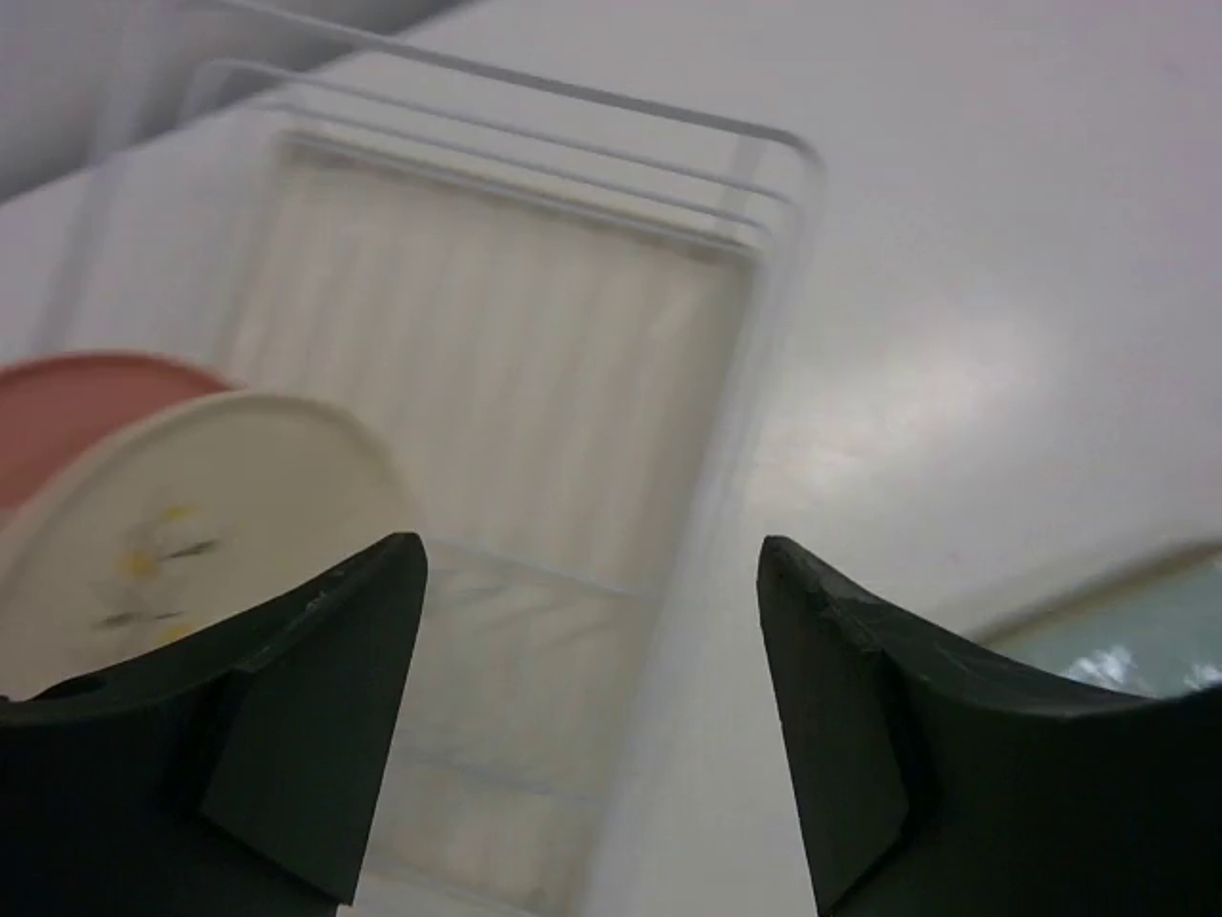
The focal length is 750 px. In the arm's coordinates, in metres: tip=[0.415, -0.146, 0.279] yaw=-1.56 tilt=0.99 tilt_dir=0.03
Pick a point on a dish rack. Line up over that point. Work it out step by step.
Dish rack: at (524, 268)
Going straight down, the gripper lands at: (625, 547)
Offset right in the image: about -0.057 m
Offset up in the image: about 0.162 m
Image right, in the arm's axes = (cos(yaw), sin(yaw)) = (cos(-1.56), sin(-1.56)) = (0.011, -1.000)
Image up, in the arm's axes = (-sin(yaw), cos(yaw)) = (1.000, 0.011)
Move = offset right * image right + offset up * image up = -0.057 * (0.011, -1.000) + 0.162 * (1.000, 0.011) = (0.161, 0.059) m
Goal = tip + move = (0.415, -0.146) + (0.161, 0.059) = (0.576, -0.087) m
Length of the move = sqrt(0.161^2 + 0.059^2) = 0.171 m
Lined up to begin with (within 0.02 m)? 0.171 >= 0.02, so no
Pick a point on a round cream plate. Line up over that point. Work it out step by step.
Round cream plate: at (222, 501)
Going straight down, the gripper lands at: (625, 547)
Offset right in the image: about -0.152 m
Offset up in the image: about 0.020 m
Image right, in the arm's axes = (cos(yaw), sin(yaw)) = (cos(-1.56), sin(-1.56)) = (0.011, -1.000)
Image up, in the arm's axes = (-sin(yaw), cos(yaw)) = (1.000, 0.011)
Move = offset right * image right + offset up * image up = -0.152 * (0.011, -1.000) + 0.020 * (1.000, 0.011) = (0.018, 0.152) m
Goal = tip + move = (0.415, -0.146) + (0.018, 0.152) = (0.433, 0.006) m
Length of the move = sqrt(0.018^2 + 0.152^2) = 0.153 m
Lined up to begin with (within 0.02 m)? 0.153 >= 0.02, so no
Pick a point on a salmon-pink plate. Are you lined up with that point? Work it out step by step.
Salmon-pink plate: at (69, 400)
Going straight down, the gripper lands at: (625, 547)
Offset right in the image: about -0.209 m
Offset up in the image: about 0.058 m
Image right, in the arm's axes = (cos(yaw), sin(yaw)) = (cos(-1.56), sin(-1.56)) = (0.011, -1.000)
Image up, in the arm's axes = (-sin(yaw), cos(yaw)) = (1.000, 0.011)
Move = offset right * image right + offset up * image up = -0.209 * (0.011, -1.000) + 0.058 * (1.000, 0.011) = (0.056, 0.210) m
Goal = tip + move = (0.415, -0.146) + (0.056, 0.210) = (0.471, 0.064) m
Length of the move = sqrt(0.056^2 + 0.210^2) = 0.217 m
Lined up (within 0.02 m)? 0.217 >= 0.02, so no
